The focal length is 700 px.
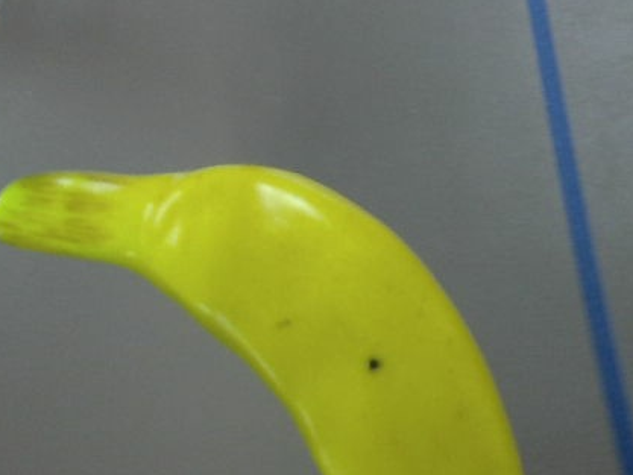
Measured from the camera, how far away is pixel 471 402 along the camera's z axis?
0.407 feet

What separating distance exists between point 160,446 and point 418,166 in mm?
204

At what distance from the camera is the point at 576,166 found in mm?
346

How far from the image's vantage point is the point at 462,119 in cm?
37.4

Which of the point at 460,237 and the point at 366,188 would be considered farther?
the point at 366,188

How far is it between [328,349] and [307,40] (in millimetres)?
329

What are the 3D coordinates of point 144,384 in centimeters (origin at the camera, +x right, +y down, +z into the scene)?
(-9.4, 8.1, 39.4)

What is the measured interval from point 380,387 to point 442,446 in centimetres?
1.5

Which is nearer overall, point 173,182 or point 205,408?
point 173,182

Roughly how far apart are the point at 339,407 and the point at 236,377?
261mm

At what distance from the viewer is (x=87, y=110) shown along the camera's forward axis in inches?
18.28

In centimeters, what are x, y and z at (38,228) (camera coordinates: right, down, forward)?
(-5.8, -0.2, 15.1)

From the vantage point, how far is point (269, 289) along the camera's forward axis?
128 millimetres

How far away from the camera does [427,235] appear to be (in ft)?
1.19

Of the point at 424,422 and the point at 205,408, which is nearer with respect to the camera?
the point at 424,422

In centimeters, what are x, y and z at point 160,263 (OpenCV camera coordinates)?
(-3.0, 0.5, 13.6)

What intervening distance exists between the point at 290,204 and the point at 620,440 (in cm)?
24.4

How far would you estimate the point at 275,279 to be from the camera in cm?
12.8

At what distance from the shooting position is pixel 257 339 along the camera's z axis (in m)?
0.13

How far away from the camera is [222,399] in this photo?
376mm

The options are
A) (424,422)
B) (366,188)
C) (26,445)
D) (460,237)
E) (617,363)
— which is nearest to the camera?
(424,422)

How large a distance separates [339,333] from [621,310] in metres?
0.24

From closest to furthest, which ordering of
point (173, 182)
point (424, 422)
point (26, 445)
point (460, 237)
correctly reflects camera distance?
point (424, 422) < point (173, 182) < point (460, 237) < point (26, 445)
